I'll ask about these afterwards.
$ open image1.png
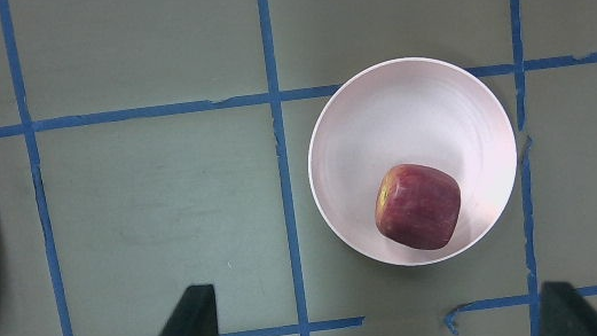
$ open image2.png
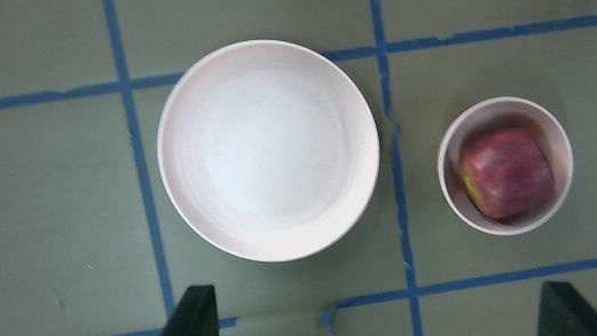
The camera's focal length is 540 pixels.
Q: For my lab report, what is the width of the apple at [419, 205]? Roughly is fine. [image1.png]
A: 7 centimeters.
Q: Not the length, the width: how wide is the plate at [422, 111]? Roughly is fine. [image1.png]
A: 19 centimeters.
